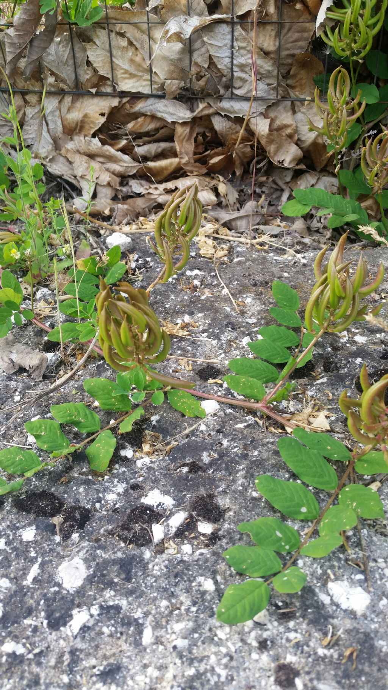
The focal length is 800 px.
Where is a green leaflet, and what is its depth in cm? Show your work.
Location: (288, 497)
Edges: (256, 479), (318, 514)
Size in the image = √((318 - 256)² + (514 - 479)²) = 71 px
Real size ≈ 3.2 cm
Distance = focal length × real size / size in the image = 800 × 3.2 / 71 = 36.1 cm
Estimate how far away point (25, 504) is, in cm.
38.2
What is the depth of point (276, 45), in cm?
64.8
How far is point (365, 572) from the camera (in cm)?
34.5
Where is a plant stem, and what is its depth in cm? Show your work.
Location: (296, 363)
Edges: (263, 404), (329, 319)
Size in the image = √((329 - 263)² + (404 - 319)²) = 108 px
Real size ≈ 5.6 cm
Distance = focal length × real size / size in the image = 800 × 5.6 / 108 = 41.5 cm
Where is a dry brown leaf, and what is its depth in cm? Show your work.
Location: (41, 42)
Edges: (25, 76), (56, 7)
Size in the image = √((56 - 25)² + (76 - 7)²) = 76 px
Real size ≈ 6.2 cm
Distance = focal length × real size / size in the image = 800 × 6.2 / 76 = 65.3 cm
